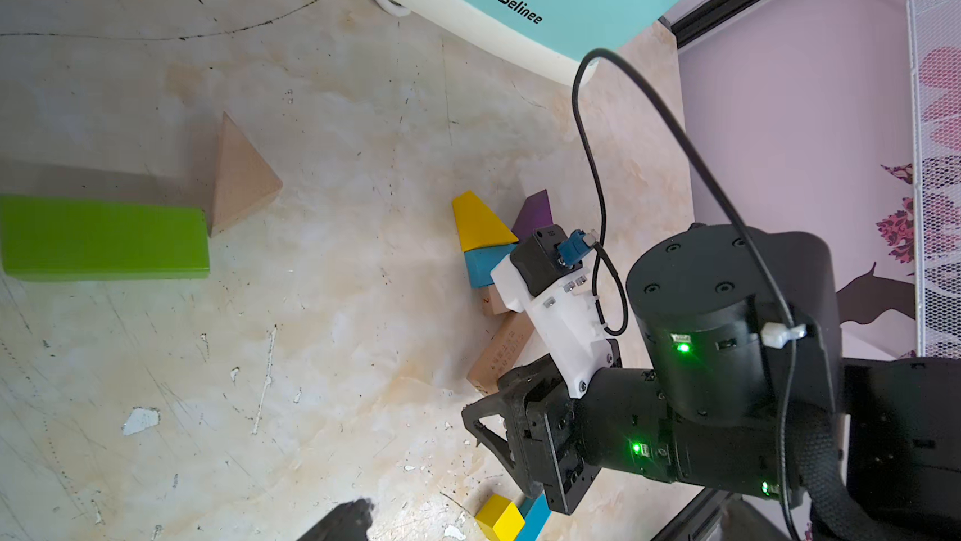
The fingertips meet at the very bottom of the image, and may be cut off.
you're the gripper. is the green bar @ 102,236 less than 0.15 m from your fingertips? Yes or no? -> No.
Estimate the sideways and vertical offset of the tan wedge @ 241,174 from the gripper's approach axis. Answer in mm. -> Left: 153 mm and up: 59 mm.
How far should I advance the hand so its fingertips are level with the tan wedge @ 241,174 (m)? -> 0.141 m.
